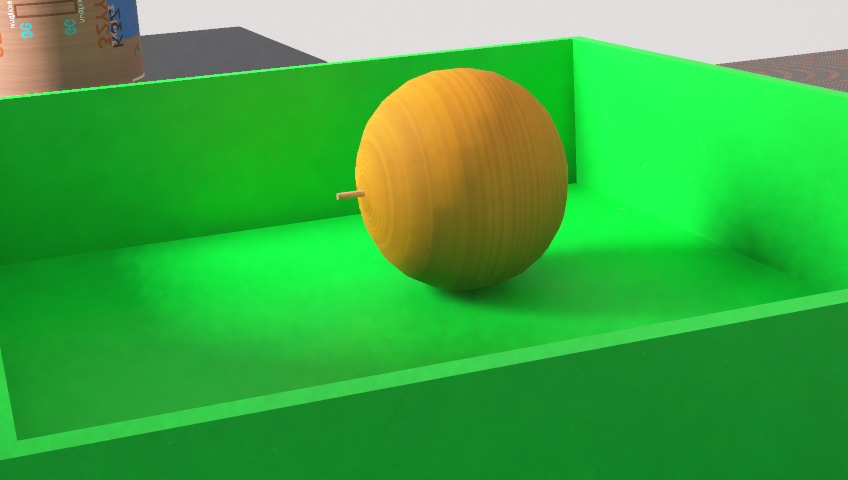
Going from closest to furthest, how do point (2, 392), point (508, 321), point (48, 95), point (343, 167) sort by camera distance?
1. point (2, 392)
2. point (508, 321)
3. point (48, 95)
4. point (343, 167)

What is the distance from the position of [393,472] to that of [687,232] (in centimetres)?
36.7

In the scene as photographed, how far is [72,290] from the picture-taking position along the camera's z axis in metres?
0.55

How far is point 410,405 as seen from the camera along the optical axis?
0.763 feet

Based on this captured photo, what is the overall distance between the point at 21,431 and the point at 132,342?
0.257 feet

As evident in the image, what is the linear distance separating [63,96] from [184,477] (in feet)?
1.29

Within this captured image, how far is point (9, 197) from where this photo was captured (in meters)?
0.59

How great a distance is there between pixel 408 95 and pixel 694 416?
25.9 cm

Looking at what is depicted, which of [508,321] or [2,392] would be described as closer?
[2,392]

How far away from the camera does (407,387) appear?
0.23 m

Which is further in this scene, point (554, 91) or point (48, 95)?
point (554, 91)

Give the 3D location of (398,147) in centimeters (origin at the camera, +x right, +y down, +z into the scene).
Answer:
(-0.9, -3.3, 48.1)

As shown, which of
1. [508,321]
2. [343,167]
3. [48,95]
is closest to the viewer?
[508,321]

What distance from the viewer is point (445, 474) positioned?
9.37 inches

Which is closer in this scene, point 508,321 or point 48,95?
point 508,321

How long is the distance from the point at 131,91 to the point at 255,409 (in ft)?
1.29

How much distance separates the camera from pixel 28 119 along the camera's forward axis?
1.907 ft

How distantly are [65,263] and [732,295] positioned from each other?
0.28 metres

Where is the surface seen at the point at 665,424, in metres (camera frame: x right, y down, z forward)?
(0.045, 0.034, 0.252)

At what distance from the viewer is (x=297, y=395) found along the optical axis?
0.23 metres

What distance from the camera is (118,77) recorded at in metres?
0.67

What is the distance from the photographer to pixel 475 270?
0.49 metres

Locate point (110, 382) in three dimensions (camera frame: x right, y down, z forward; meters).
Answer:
(-0.103, 0.047, 0.445)
